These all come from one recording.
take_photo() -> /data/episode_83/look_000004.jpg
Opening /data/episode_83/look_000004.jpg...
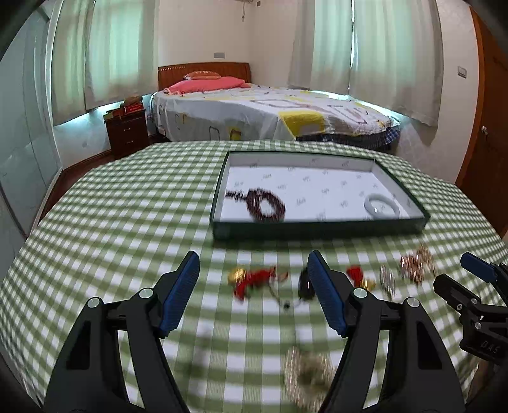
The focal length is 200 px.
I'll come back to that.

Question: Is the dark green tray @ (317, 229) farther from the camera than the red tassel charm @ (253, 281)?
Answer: Yep

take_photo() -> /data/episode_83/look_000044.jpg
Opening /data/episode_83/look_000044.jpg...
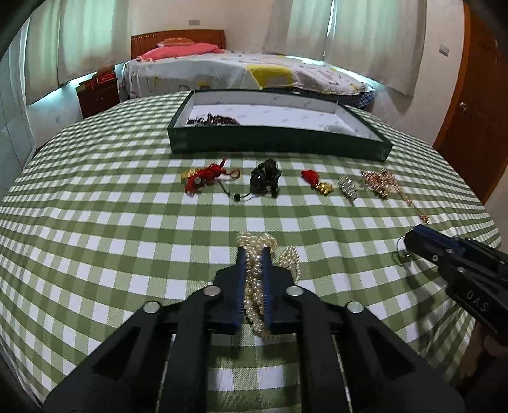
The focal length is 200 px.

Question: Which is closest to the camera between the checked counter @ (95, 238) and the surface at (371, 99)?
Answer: The checked counter @ (95, 238)

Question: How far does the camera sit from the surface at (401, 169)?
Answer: ~260 mm

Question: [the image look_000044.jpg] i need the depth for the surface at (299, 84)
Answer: ~662 mm

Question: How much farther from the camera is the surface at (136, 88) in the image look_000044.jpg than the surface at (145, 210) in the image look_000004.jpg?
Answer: 943 mm

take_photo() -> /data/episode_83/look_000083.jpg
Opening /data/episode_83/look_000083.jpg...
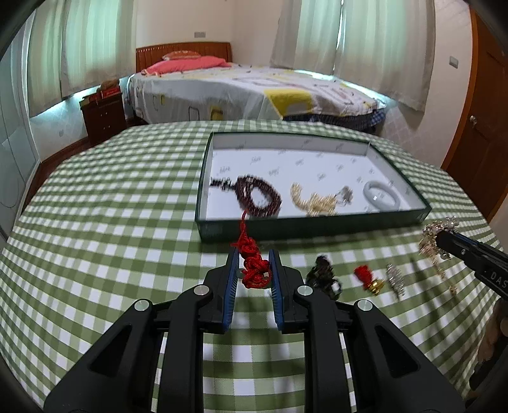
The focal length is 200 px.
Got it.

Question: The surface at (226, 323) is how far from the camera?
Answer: ~66 mm

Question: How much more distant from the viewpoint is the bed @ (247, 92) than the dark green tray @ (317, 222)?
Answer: ~337 mm

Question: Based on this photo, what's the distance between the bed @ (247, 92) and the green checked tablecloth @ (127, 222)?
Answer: ~500 mm

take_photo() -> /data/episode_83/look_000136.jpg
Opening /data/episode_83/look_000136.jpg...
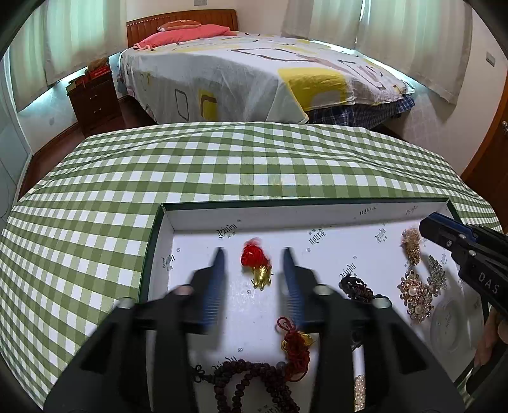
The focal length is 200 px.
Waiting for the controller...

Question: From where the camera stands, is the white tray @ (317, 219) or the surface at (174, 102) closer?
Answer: The white tray @ (317, 219)

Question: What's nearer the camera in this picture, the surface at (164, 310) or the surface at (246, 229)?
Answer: The surface at (164, 310)

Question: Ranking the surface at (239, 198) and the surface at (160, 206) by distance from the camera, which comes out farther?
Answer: The surface at (239, 198)

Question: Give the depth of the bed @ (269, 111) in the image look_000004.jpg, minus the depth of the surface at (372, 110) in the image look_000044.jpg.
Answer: -809 mm

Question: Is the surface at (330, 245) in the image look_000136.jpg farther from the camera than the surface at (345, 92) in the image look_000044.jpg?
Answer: Nope

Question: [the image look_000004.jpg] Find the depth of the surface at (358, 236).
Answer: ~226 mm

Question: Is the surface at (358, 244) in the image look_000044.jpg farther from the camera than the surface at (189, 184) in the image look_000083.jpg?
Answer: Nope

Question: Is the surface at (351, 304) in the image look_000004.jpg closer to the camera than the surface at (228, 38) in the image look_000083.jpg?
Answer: Yep

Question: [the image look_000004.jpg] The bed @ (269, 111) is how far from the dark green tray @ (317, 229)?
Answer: ~485 mm

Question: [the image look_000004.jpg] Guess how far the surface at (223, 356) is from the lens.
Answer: ~122 mm

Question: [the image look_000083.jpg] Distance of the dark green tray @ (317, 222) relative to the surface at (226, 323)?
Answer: ~141 mm

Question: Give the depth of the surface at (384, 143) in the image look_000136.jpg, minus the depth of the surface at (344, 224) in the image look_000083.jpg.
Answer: 119 mm

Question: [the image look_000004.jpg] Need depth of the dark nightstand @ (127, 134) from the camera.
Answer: ~1605 mm

